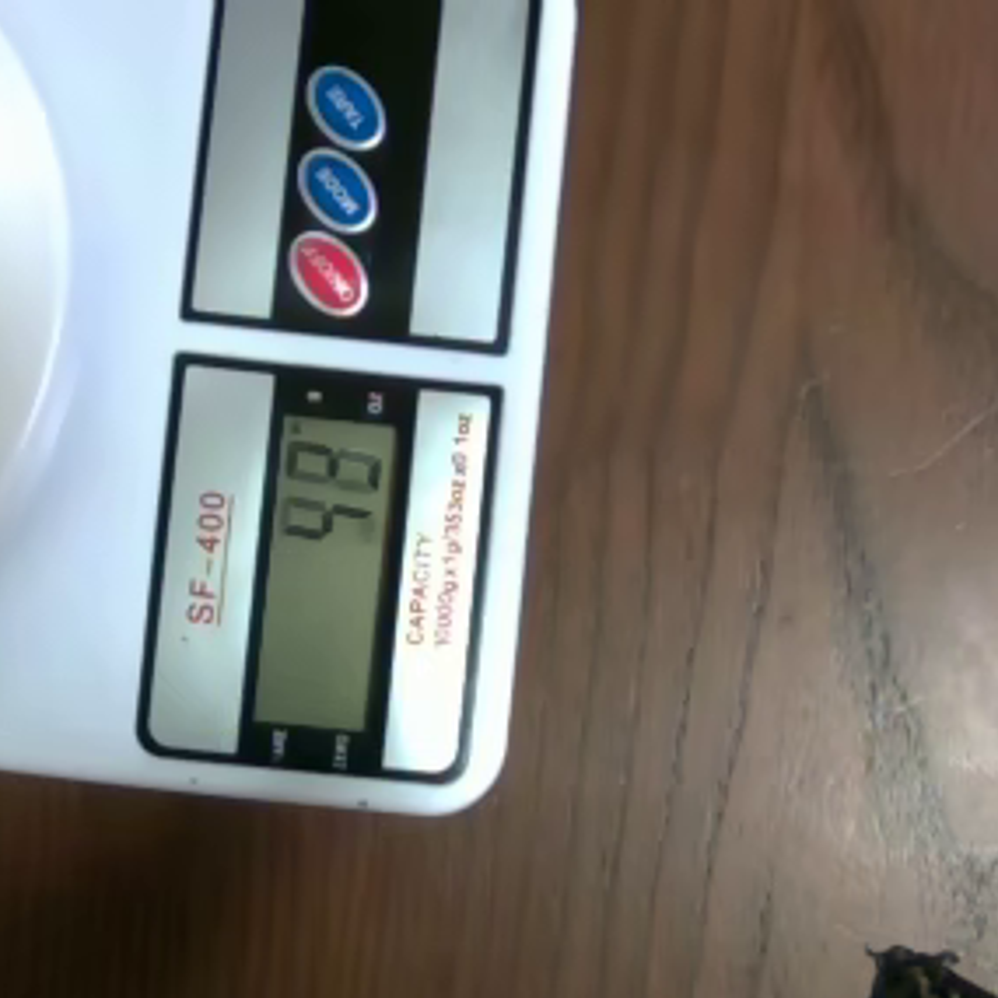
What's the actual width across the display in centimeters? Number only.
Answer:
2.0
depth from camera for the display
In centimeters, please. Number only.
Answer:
19.6
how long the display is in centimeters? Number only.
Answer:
5.2
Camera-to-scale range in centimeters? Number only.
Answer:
19.5
